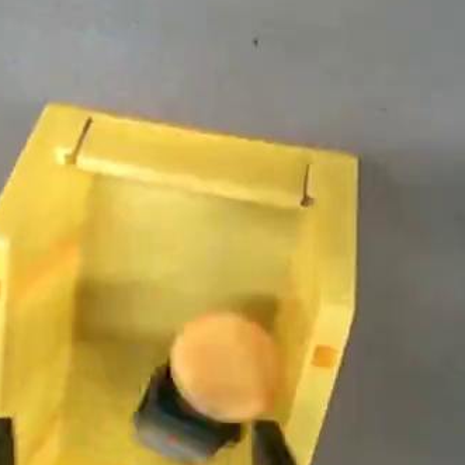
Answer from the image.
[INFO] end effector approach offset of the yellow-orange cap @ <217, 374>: 4.4 cm
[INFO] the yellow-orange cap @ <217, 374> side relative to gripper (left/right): right
